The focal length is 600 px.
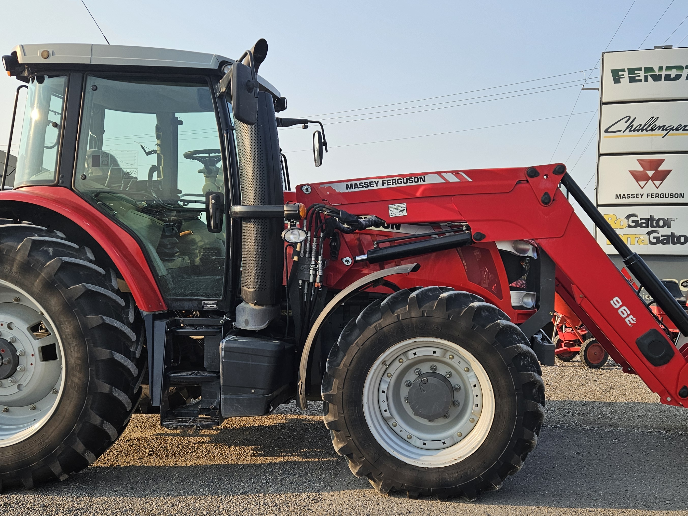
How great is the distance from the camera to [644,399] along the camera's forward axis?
581cm

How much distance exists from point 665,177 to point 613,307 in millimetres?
10224

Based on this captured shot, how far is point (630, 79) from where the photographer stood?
12.6 meters

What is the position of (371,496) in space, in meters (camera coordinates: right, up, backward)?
(0.16, -1.39, -3.42)

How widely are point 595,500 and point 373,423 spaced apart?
53.8 inches

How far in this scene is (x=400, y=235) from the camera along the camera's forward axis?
4.01 metres

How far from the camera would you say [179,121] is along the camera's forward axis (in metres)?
4.18

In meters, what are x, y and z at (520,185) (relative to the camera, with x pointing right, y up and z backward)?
(1.14, 0.46, -3.83)

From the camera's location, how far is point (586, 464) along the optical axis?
12.8 ft

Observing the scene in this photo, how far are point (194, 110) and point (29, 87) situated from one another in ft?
3.74

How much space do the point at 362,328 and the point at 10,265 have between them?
2.06 metres

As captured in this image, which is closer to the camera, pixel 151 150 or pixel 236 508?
pixel 236 508

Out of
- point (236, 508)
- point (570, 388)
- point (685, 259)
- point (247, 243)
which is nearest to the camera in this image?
point (236, 508)

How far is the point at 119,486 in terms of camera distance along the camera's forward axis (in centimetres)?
362

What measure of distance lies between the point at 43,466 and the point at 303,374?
1555 mm

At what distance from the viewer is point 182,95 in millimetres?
4152

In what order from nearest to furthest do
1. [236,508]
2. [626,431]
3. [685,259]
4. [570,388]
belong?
1. [236,508]
2. [626,431]
3. [570,388]
4. [685,259]

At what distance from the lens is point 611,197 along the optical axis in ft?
41.6

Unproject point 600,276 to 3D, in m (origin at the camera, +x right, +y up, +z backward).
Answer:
(1.63, -0.12, -3.73)

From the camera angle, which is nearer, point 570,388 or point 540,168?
point 540,168

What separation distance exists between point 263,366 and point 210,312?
2.22 feet

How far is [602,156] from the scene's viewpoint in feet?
41.5

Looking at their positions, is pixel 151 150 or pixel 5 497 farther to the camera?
pixel 151 150
